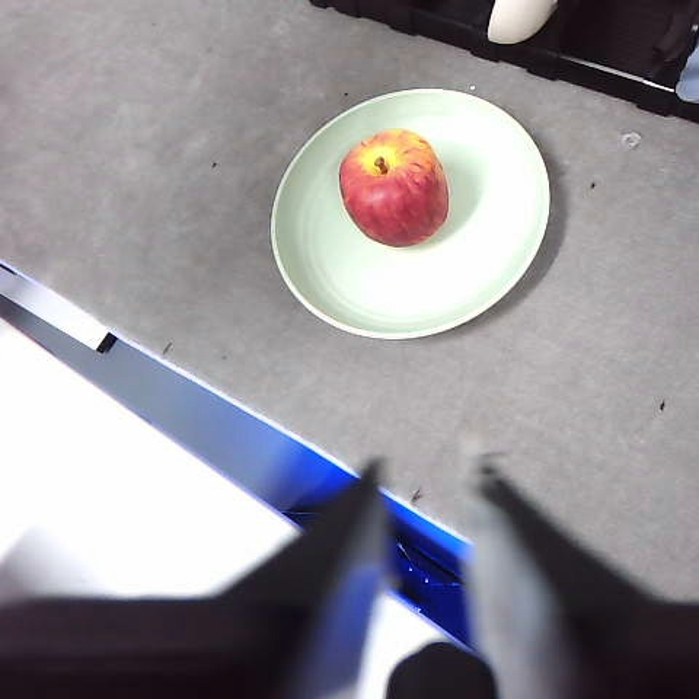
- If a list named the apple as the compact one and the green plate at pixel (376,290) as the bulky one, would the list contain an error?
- no
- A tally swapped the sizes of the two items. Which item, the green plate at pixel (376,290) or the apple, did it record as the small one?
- the green plate
